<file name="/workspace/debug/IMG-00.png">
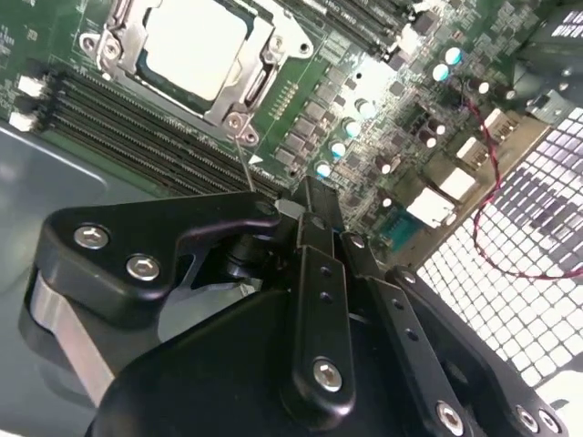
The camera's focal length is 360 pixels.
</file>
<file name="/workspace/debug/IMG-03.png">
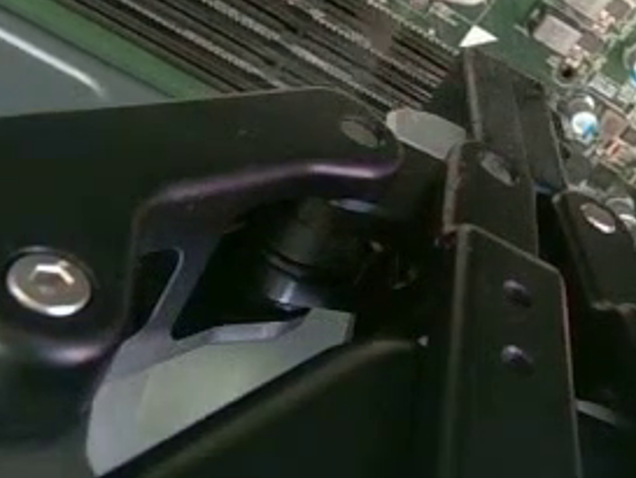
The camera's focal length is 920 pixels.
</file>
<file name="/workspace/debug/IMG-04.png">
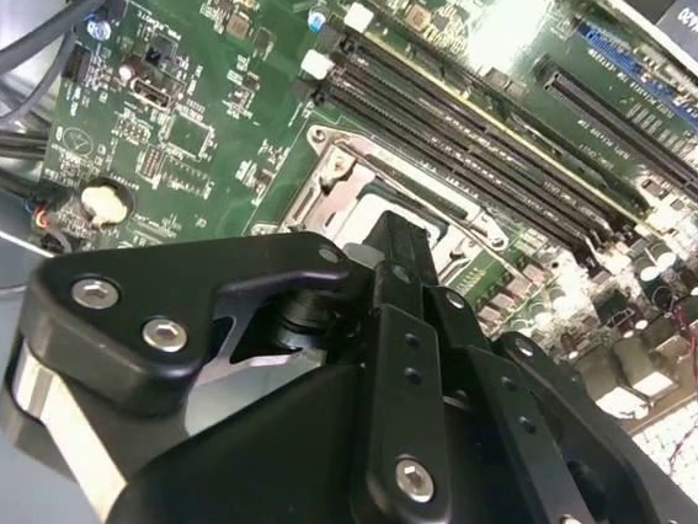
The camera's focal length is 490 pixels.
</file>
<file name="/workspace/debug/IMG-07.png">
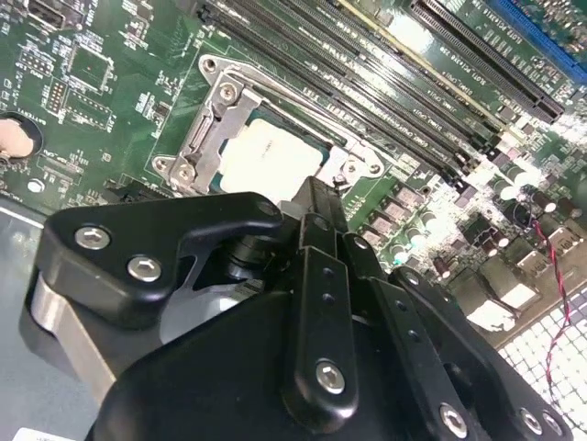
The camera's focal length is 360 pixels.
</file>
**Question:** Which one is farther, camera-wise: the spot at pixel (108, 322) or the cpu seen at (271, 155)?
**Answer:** cpu seen at (271, 155)

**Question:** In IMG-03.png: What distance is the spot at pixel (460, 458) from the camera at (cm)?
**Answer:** 7.0

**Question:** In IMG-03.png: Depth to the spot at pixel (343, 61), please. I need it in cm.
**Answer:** 22.1

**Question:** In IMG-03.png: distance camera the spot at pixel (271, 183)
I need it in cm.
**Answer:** 10.0

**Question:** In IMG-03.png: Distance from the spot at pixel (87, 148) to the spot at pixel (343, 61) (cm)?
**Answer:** 13.9

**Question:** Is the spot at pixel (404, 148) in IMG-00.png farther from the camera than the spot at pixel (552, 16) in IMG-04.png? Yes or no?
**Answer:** yes

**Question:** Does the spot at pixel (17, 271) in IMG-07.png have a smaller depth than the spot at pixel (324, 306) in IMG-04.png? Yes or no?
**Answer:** no

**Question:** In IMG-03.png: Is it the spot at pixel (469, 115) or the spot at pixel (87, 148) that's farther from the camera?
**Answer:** spot at pixel (469, 115)

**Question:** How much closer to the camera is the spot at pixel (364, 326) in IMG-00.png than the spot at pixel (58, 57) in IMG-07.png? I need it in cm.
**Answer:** 7.2

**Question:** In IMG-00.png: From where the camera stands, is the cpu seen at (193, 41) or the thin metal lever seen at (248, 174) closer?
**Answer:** cpu

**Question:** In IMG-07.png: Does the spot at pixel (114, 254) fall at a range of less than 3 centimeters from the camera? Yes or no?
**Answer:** no

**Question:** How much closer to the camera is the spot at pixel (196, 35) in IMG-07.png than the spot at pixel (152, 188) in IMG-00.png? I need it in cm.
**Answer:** 6.6

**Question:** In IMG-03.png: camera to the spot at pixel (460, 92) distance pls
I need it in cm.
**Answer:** 14.8

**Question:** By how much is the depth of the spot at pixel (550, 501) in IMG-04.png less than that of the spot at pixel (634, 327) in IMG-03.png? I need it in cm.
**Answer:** 3.0

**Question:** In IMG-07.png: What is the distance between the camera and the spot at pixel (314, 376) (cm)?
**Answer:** 6.2

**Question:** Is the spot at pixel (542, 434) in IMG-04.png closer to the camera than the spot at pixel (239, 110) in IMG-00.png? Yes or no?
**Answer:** yes

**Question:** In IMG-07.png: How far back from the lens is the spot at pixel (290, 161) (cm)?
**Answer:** 18.1

